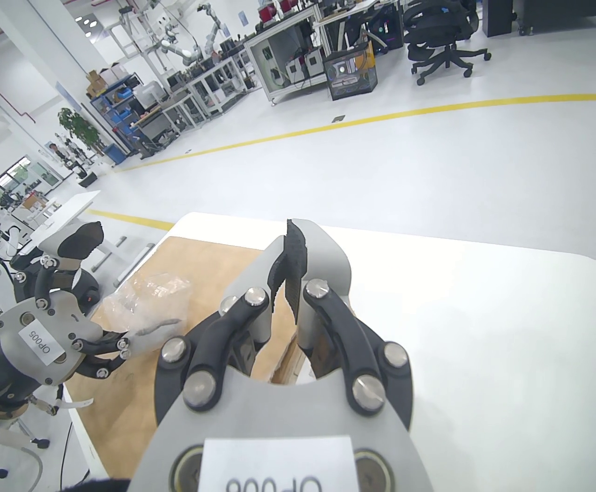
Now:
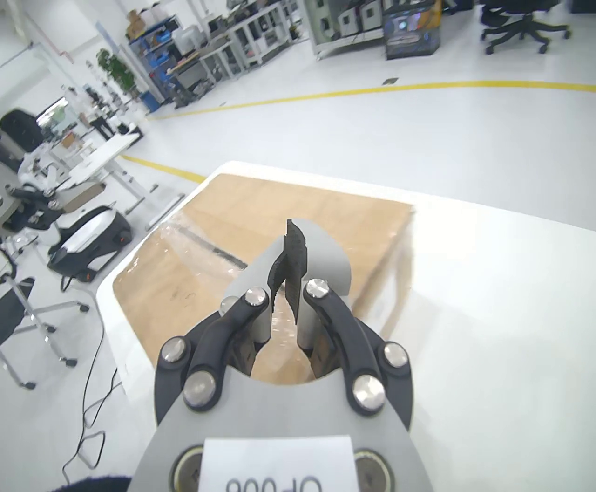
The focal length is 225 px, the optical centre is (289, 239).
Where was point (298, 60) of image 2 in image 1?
[255, 106]
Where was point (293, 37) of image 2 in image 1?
[248, 86]
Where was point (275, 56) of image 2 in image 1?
[234, 104]
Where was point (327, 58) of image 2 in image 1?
[280, 102]
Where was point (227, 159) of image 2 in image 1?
[195, 204]
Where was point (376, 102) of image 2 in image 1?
[329, 138]
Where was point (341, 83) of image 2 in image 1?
[296, 124]
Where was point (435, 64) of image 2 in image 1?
[375, 99]
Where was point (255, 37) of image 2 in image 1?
[213, 89]
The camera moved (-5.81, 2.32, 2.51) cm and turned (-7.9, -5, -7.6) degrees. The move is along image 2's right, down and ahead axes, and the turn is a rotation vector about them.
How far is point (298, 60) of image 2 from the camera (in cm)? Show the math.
In image 1: (255, 106)
Lens distortion: too large to triangulate
Estimated depth ≈ 332.6 cm
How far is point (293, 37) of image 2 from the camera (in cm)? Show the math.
In image 1: (248, 86)
Lens distortion: too large to triangulate
Estimated depth ≈ 394.7 cm
